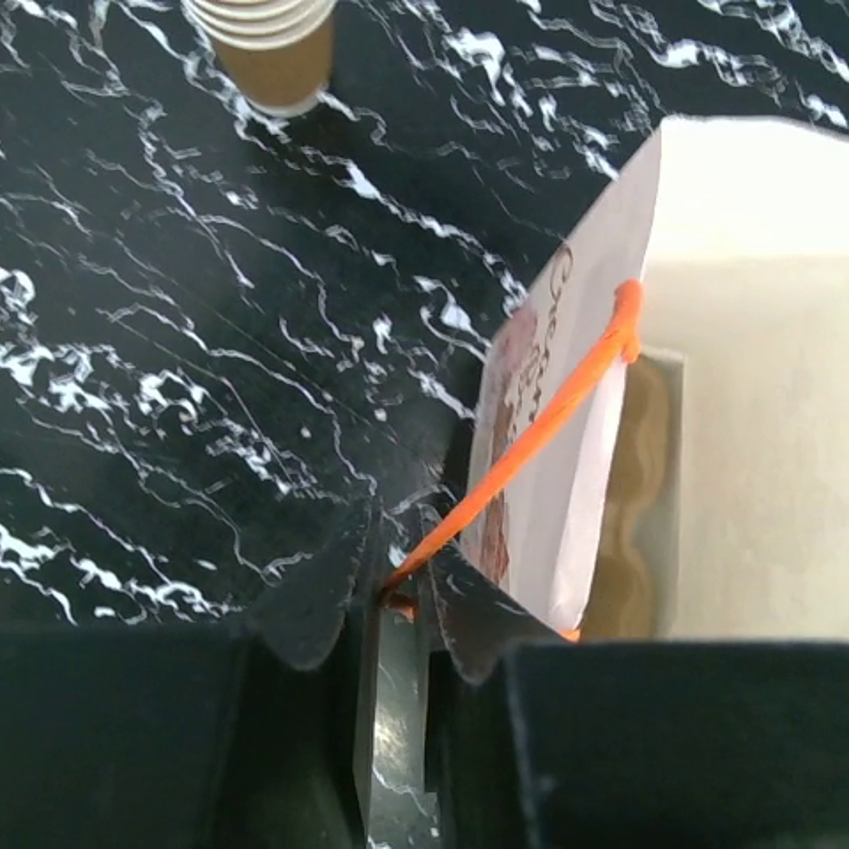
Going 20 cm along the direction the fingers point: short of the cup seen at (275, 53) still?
Yep
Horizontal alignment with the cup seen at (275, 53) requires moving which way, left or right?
Left
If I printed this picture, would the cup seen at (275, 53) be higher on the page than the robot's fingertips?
Yep
